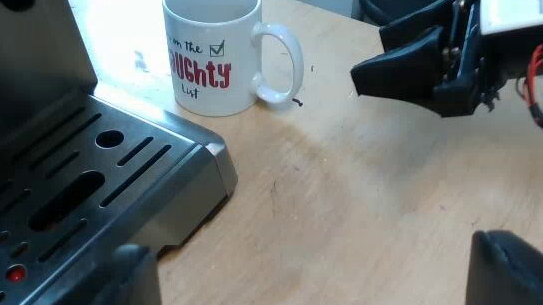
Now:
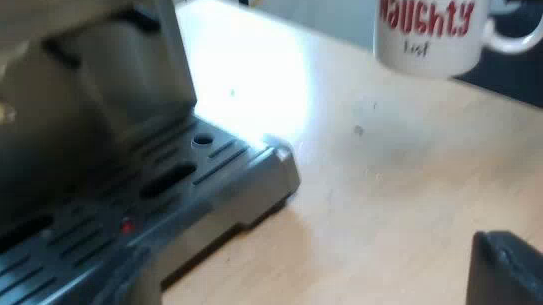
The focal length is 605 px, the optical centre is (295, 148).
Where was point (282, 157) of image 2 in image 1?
[213, 156]
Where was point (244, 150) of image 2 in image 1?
[164, 152]
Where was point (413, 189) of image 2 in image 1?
[367, 174]
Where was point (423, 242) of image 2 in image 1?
[387, 242]
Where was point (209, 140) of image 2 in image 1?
[117, 141]
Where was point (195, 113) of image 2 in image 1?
[96, 99]
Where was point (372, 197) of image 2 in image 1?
[322, 188]
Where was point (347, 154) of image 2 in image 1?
[286, 135]
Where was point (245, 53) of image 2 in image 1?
[150, 11]
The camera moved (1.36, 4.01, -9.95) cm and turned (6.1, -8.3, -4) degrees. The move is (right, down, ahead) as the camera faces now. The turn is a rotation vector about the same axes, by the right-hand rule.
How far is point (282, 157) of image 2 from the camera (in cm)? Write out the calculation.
In image 1: (213, 156)
Lens distortion: small
Corrected for the turn = (213, 156) rotated by (-6.1, 8.3, 4) degrees = (298, 218)
Disparity in y = 218 - 157 = 61 px
Pixels from centre = 218 - 148 = 70 px
Depth = (focal length × move down - pixels from centre × move ahead) / disparity = (605 × 4.01 - 70 × (-9.95)) / 61 = (2426.05 - (-696.5)) / 61 = 3122.55 / 61 = 51.2 cm
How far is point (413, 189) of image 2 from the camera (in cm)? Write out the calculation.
In image 1: (367, 174)
Lens distortion: small
Corrected for the turn = (367, 174) rotated by (-6.1, 8.3, 4) degrees = (455, 249)
Disparity in y = 249 - 189 = 60 px
Pixels from centre = 249 - 148 = 101 px
Depth = (focal length × move down - pixels from centre × move ahead) / disparity = (605 × 4.01 - 101 × (-9.95)) / 60 = (2426.05 - (-1004.95)) / 60 = 3431 / 60 = 57.2 cm
